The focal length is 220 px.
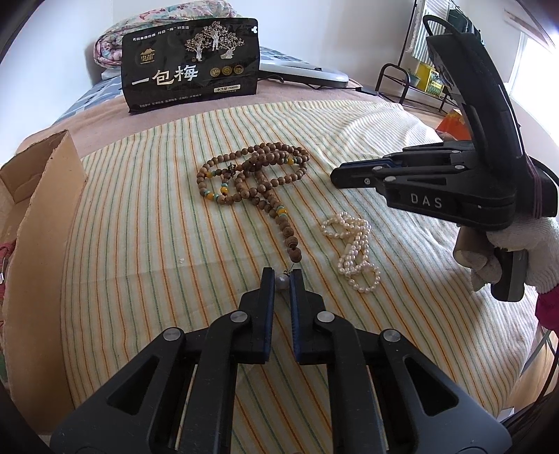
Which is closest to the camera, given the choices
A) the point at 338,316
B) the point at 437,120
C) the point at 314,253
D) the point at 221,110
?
the point at 338,316

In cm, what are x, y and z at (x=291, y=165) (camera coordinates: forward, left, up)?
(19.7, -1.1, 5.1)

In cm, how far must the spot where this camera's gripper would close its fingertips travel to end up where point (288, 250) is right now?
1.8

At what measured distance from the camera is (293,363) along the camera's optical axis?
0.097 m

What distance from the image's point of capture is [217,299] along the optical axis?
0.377 feet

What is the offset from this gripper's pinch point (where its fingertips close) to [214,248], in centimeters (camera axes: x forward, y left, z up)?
(0.4, 4.2, 1.6)

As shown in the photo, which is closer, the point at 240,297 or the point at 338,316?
the point at 338,316

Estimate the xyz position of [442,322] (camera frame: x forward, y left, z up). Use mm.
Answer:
(113, -121, -76)

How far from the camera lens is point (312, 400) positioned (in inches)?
3.28

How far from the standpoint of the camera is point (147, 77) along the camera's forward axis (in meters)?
0.235

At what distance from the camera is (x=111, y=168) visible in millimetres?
175

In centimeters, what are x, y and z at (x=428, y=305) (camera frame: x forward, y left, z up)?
(12.3, -11.0, -6.3)

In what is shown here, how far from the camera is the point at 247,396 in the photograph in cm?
8.2

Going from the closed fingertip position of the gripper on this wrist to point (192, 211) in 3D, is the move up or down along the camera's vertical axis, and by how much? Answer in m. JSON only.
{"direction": "up", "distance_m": 0.041}

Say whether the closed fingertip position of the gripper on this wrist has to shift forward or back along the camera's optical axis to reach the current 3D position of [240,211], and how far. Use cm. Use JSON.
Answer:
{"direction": "forward", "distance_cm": 2.7}

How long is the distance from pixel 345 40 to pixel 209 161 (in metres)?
1.972

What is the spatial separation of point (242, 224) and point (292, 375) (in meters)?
0.104

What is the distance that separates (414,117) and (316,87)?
23.9cm

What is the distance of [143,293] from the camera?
0.353 feet

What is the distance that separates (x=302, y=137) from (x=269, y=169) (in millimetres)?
74

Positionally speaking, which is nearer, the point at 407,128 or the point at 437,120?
the point at 407,128

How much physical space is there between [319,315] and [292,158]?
0.496 ft

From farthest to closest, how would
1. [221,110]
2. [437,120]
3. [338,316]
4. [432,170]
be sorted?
1. [437,120]
2. [221,110]
3. [432,170]
4. [338,316]

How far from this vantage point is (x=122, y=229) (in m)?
0.133

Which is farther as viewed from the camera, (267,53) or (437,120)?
(437,120)

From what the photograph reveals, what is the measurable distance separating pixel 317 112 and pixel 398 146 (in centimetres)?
13.1

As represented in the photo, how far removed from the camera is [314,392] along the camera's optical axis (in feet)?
0.284
